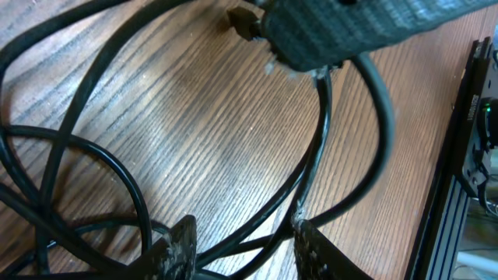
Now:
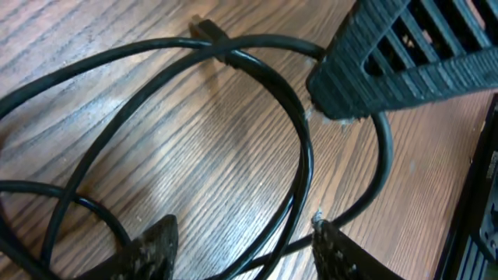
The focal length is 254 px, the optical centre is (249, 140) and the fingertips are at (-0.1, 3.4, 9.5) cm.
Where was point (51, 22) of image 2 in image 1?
out of view
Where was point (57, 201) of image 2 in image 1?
[52, 143]
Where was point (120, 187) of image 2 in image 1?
[109, 131]
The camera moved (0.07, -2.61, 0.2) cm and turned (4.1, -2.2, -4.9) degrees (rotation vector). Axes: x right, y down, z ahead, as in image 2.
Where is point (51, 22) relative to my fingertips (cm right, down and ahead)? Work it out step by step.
Match in image 1: out of view, so can't triangulate
Depth by eye ~ 12.2 cm
Right of the camera ~ -9.7 cm
Down from the camera ~ -5.7 cm
Offset = (right, down, depth) - fingertips = (-9.7, -5.7, 12.2) - (-0.1, 3.4, 9.5) = (-9.6, -9.1, 2.7) cm
Between the fingers? no
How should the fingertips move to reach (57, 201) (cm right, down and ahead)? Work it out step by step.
Match in image 1: (52, 143)
Lens distortion: small
Without the rotation = (52, 143) rotated by (-4.1, 2.2, 4.9) degrees = (67, 145)
Shift in y = 145 - 201 = -56 px
Pixels from centre = 145 - 140 = 5 px
Depth = (focal length * move down - pixels from centre * move ahead) / shift = (254 * (-2.61) - 5 * 0.2) / (-56) = (-662.94 - 1) / (-56) = -663.94 / (-56) = 11.9 cm
Right of the camera = (x - centre x) * depth / focal length = (57 - 249) * 11.9 / 254 = -9.0 cm
Down from the camera = (y - centre y) * depth / focal length = (201 - 140) * 11.9 / 254 = 2.9 cm
Offset = (right, down, depth) - fingertips = (-9.0, 2.9, 11.9) - (-0.1, 3.4, 9.5) = (-8.9, -0.5, 2.4) cm
Between the fingers? no
